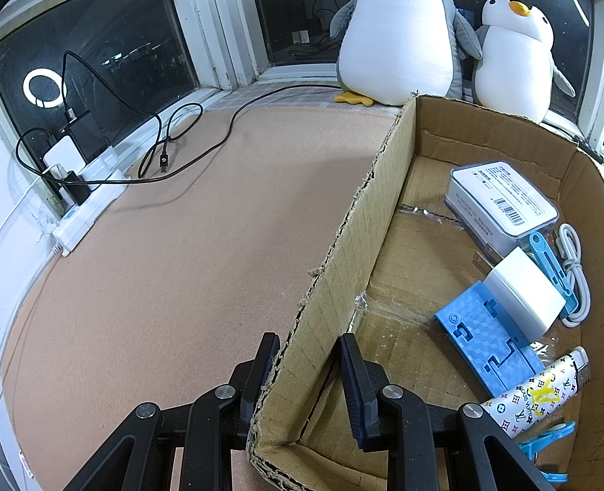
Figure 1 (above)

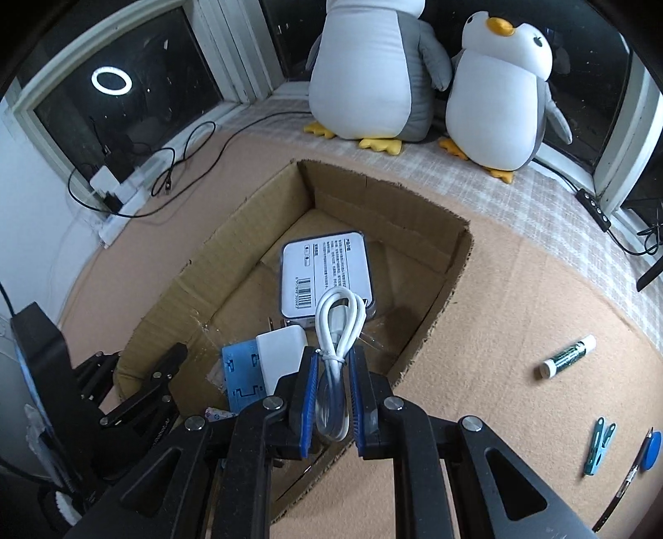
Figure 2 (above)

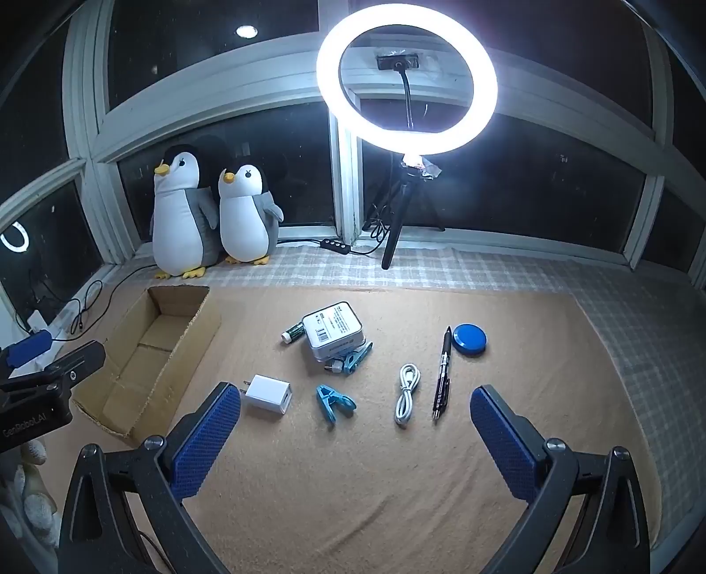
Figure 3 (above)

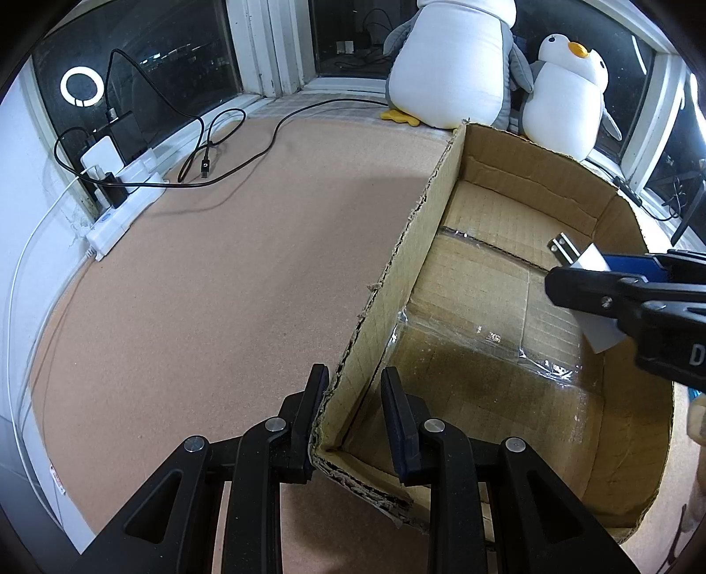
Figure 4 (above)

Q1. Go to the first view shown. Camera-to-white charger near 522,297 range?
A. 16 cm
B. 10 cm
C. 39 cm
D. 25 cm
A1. B

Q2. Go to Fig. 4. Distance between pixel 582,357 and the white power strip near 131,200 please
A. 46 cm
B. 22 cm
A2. A

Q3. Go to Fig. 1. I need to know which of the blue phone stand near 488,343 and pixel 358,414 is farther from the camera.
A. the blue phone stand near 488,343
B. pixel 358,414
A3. A

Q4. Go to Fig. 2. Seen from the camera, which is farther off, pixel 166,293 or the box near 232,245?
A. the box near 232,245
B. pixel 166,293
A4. A

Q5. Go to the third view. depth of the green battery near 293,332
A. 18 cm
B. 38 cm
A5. B

